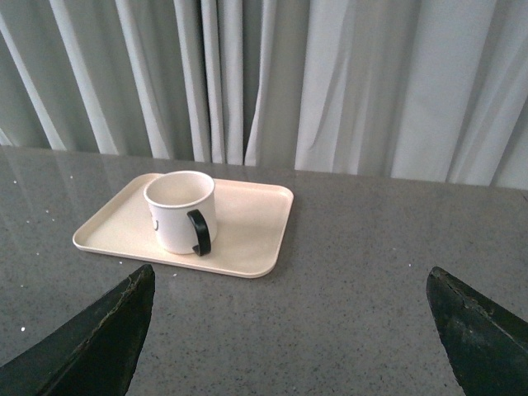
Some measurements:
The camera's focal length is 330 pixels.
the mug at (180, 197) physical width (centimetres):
8.4
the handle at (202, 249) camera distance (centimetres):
42.5
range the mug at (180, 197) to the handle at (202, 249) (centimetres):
10.7
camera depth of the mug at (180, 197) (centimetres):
49.4
